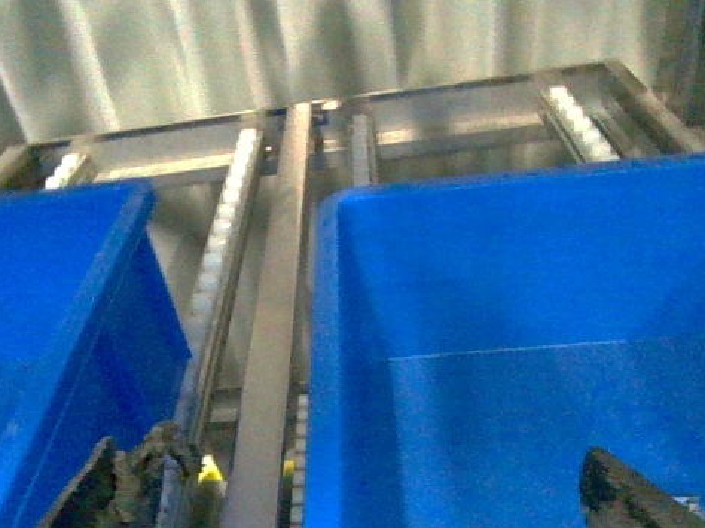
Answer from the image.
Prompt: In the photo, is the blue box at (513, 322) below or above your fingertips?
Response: In the photo, the blue box at (513, 322) is above the fingertips.

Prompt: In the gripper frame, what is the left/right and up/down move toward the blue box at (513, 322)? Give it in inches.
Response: Move the gripper 6.1in right and 7.3in down.

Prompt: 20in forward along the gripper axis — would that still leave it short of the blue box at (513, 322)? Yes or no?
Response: No

